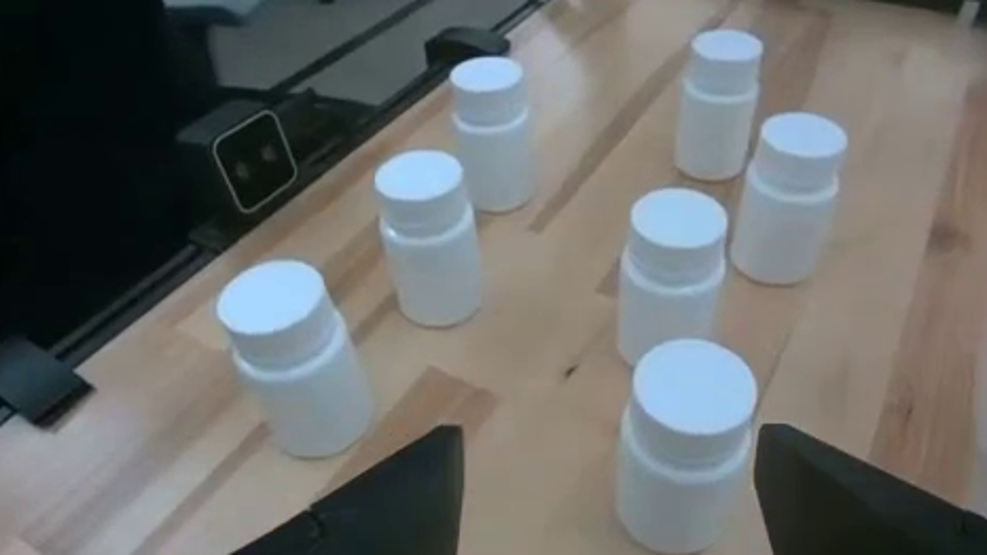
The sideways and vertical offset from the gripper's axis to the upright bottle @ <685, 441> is 28 millimetres to the right and 40 millimetres down.
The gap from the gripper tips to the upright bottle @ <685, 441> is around 87 millimetres.
